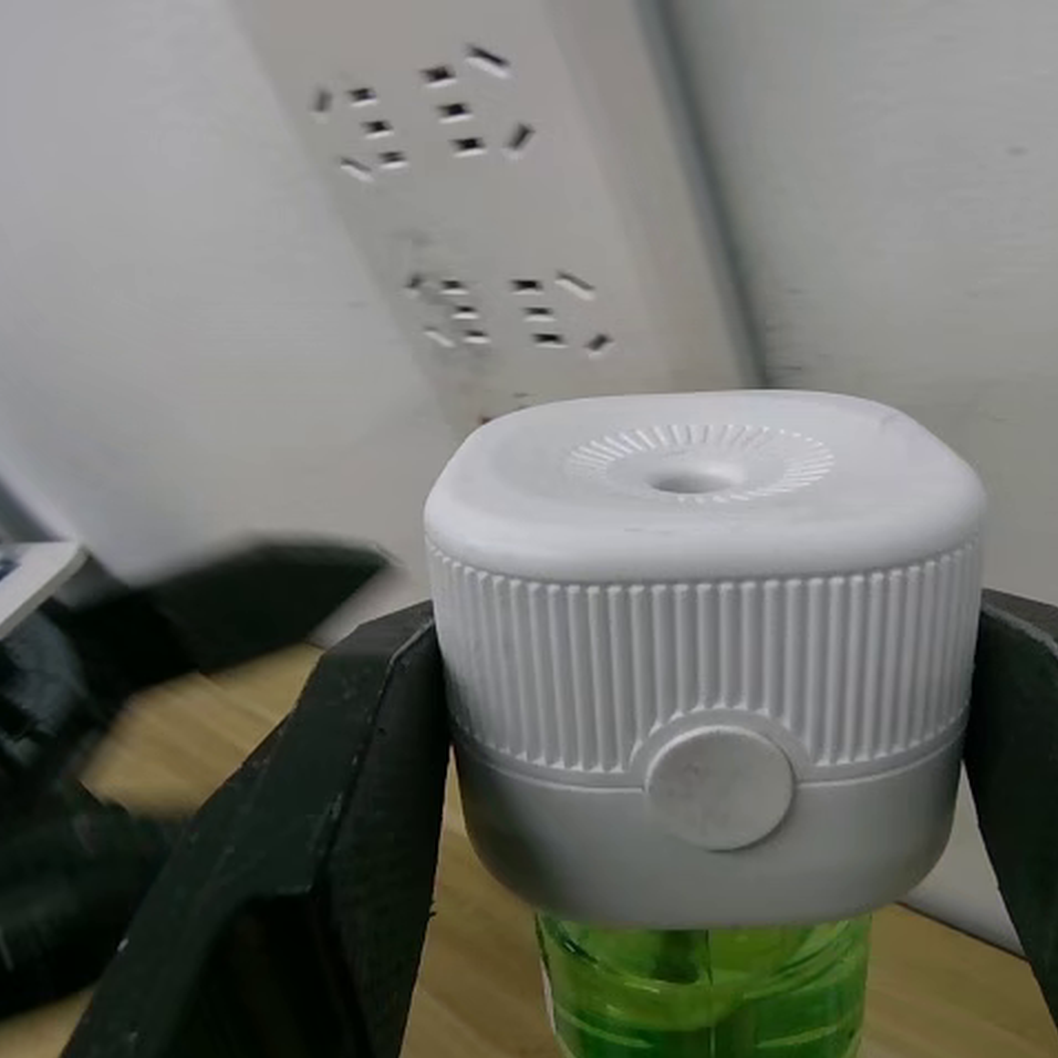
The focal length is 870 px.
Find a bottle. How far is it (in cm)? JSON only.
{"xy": [704, 598], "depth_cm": 7.2}
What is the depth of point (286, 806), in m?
0.063
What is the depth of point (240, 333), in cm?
34.4
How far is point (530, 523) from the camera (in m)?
0.074
